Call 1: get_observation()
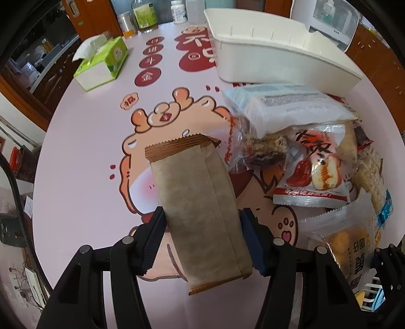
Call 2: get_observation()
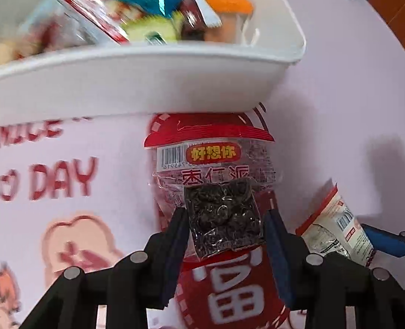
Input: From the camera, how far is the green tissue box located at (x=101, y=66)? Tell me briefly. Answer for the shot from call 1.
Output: About 23.3cm from the camera.
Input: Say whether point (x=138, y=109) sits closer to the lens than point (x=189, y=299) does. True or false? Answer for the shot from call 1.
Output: false
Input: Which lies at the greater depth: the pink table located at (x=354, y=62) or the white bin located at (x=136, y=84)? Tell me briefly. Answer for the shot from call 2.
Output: The pink table.
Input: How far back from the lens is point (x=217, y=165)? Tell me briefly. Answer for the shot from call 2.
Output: Somewhere near 13.4cm.
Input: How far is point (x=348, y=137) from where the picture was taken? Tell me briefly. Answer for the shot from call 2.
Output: 21.2cm from the camera.
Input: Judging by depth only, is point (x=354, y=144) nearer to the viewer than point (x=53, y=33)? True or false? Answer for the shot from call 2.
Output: false
